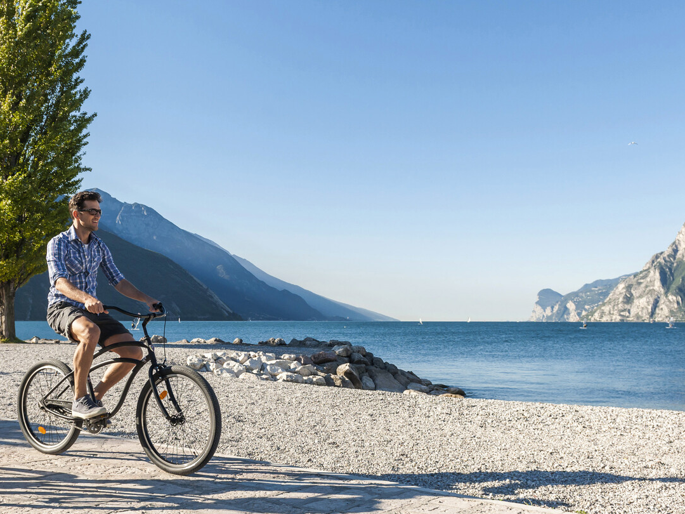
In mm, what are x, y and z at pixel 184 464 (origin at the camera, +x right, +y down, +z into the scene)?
(-1224, 1600, 4298)

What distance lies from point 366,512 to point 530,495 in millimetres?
1897

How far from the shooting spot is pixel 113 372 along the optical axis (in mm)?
4546

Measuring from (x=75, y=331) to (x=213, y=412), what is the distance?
4.24 ft

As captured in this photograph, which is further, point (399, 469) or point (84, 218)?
point (399, 469)

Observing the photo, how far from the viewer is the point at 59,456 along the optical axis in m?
4.72

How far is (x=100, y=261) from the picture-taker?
479cm

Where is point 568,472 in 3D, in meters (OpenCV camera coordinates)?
(2.10, 2.03, 5.59)

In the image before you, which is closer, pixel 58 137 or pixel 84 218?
pixel 84 218

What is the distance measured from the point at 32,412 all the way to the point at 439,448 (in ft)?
13.8

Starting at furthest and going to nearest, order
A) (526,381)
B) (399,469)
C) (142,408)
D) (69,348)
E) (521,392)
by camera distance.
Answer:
(526,381), (521,392), (69,348), (399,469), (142,408)

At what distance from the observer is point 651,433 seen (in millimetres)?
7814

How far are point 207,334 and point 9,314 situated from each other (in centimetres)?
5742

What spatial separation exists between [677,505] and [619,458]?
5.28 ft

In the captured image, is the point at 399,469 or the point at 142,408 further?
the point at 399,469

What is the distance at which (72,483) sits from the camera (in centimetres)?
390

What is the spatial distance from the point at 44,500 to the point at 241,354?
1087 centimetres

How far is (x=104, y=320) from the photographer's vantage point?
444 cm

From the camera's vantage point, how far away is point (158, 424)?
429 centimetres

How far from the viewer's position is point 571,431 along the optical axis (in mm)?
7745

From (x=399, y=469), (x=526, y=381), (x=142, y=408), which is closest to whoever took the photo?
(x=142, y=408)

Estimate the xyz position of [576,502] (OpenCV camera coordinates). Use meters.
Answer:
(1.83, 1.93, 4.69)

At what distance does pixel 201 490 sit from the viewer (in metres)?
3.90
